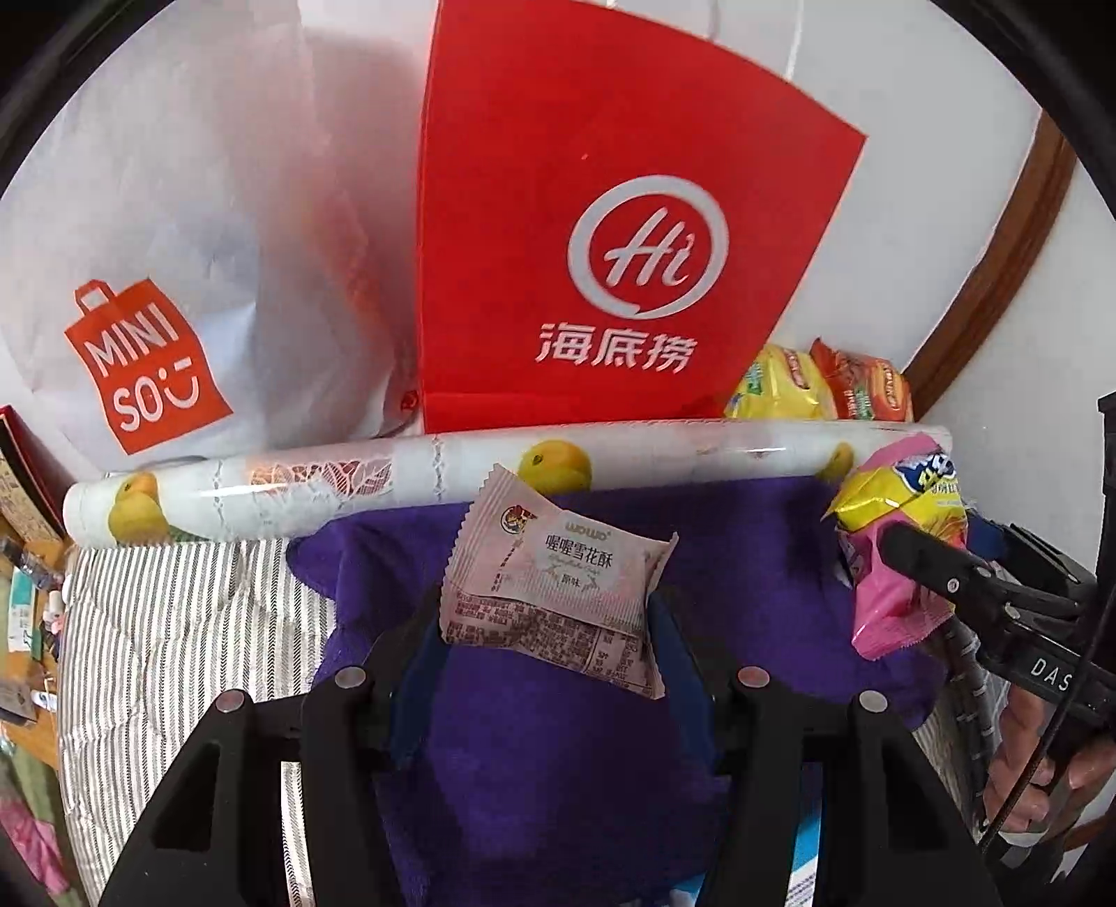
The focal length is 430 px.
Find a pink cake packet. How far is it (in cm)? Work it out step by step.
Location: (552, 584)
Opposite edges: (453, 548), (645, 601)
Size in the image = sqrt((645 - 453)^2 + (601 - 548)^2) = 199 px
Actual size ≈ 5.5 cm
Distance from the camera = focal length * actual size / size in the image = 430 * 5.5 / 199 = 11.9 cm
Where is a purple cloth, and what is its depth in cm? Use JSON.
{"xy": [552, 788], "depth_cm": 16.7}
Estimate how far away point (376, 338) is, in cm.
22.5
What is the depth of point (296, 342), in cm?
16.9
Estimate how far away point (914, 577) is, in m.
0.121
